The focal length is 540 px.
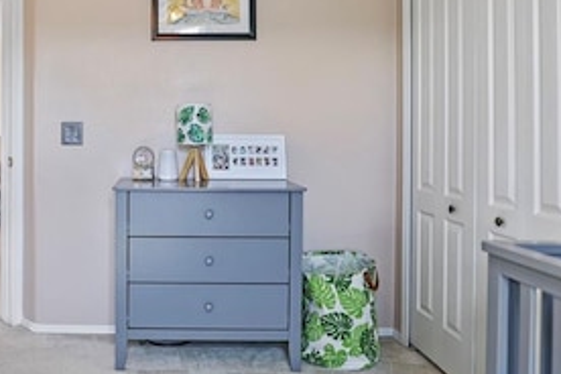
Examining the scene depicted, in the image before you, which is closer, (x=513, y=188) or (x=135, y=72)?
(x=513, y=188)

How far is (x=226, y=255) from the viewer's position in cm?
246

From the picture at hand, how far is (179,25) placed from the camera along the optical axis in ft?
8.89

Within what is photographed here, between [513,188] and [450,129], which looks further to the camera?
[450,129]

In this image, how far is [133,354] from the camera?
2552mm

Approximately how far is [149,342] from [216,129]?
1131 mm

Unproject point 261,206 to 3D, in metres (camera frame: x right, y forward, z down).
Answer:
(-0.11, 2.47, 0.08)

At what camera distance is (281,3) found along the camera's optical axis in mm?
2825

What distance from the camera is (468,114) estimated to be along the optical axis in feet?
7.79

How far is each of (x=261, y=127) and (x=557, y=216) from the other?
1.38m

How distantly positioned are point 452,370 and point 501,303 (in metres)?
1.38

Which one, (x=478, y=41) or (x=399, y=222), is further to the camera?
(x=399, y=222)

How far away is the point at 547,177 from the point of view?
1.97 m

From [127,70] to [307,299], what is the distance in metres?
1.43

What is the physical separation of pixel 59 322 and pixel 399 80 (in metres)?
2.16

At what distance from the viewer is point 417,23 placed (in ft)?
9.08

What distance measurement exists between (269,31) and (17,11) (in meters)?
1.35

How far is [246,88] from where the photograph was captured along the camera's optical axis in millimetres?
2831

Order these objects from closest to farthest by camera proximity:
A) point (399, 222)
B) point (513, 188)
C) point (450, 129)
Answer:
point (513, 188)
point (450, 129)
point (399, 222)

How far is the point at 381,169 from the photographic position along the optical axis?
3041mm

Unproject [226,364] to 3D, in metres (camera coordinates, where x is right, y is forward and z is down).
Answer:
(-0.27, 2.57, 0.80)

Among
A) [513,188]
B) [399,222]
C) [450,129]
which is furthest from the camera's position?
[399,222]

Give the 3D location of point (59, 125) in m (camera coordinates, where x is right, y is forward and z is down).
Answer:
(-1.15, 2.62, -0.32)
